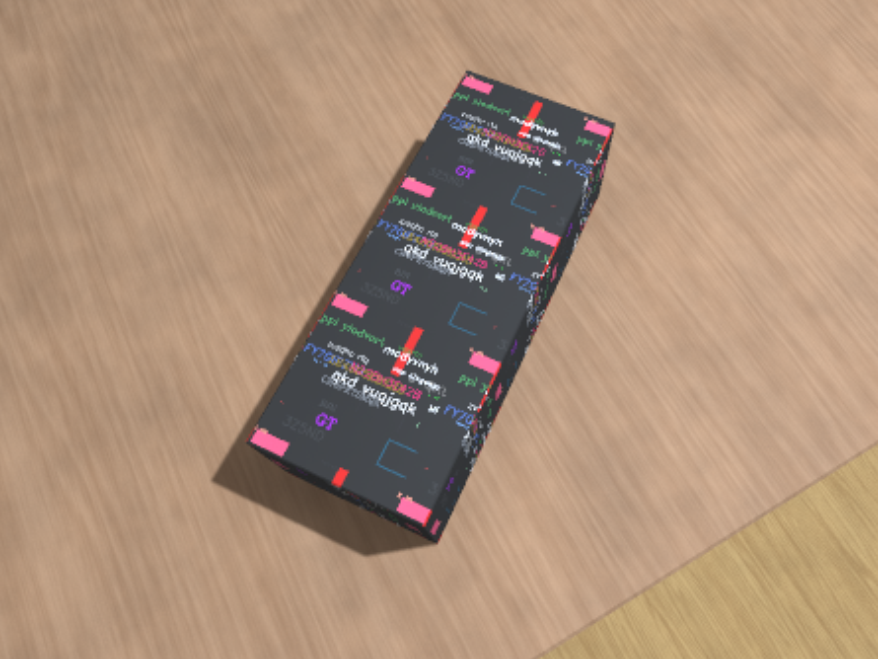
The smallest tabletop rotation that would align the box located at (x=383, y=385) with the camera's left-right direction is 64 deg.
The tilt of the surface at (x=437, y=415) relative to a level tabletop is 0 deg.
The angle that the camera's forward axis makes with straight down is 22 deg.
